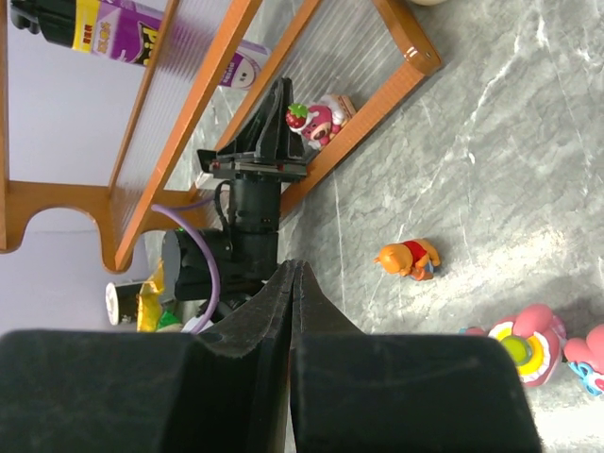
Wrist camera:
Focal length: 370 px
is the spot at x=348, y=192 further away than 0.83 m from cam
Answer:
no
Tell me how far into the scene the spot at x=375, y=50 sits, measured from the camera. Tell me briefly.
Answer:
0.361 m.
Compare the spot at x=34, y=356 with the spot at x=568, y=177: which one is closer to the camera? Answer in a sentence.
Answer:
The spot at x=34, y=356 is in front.
